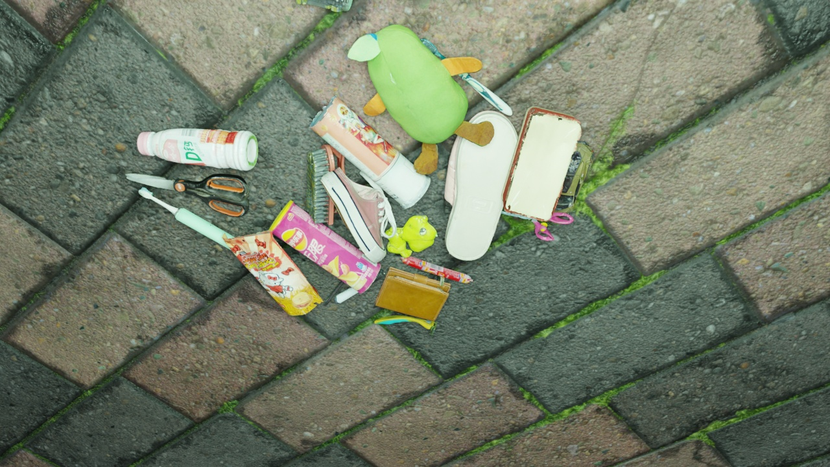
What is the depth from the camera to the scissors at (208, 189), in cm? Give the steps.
Edges: (126, 174), (242, 215)
Physical size across the line of sight ≈ 22.9 cm
Size in pixels = √((242 - 126)² + (215 - 174)²) = 123 px
Focal length ≈ 600 px
Depth = focal length × physical size / size in pixels = 600 × 22.9 / 123 = 111.7 cm
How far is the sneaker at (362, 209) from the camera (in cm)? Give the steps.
Edges: (337, 168), (386, 255)
Physical size across the line of sight ≈ 17.6 cm
Size in pixels = √((386 - 337)² + (255 - 168)²) = 100 px
Depth = focal length × physical size / size in pixels = 600 × 17.6 / 100 = 105.6 cm
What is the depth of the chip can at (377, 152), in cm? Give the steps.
Edges: (320, 111), (420, 198)
Physical size across the line of sight ≈ 22.4 cm
Size in pixels = √((420 - 320)² + (198 - 111)²) = 133 px
Depth = focal length × physical size / size in pixels = 600 × 22.4 / 133 = 101.1 cm
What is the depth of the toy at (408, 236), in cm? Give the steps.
Edges: (388, 252), (430, 224)
Physical size across the line of sight ≈ 9.5 cm
Size in pixels = √((430 - 388)² + (252 - 224)²) = 50 px
Depth = focal length × physical size / size in pixels = 600 × 9.5 / 50 = 114.0 cm
